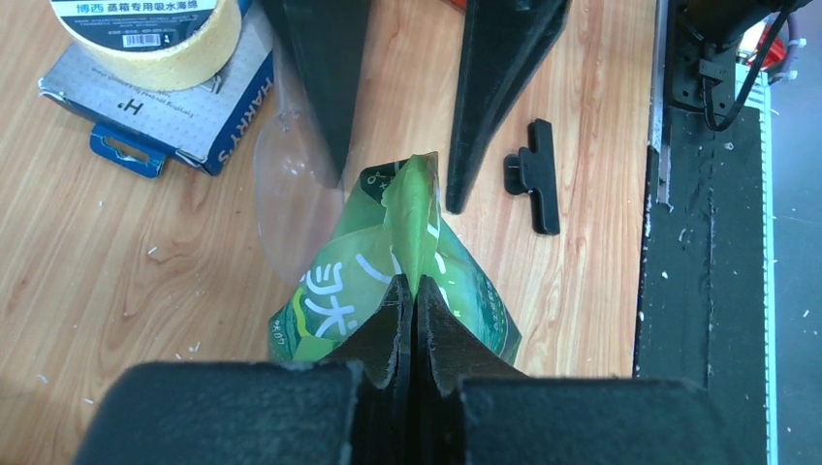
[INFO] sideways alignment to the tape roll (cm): 15.3 left
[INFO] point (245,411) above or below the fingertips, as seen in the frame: below
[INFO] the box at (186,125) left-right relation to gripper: left
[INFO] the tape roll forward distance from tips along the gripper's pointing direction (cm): 16.4
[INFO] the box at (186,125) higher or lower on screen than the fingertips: higher
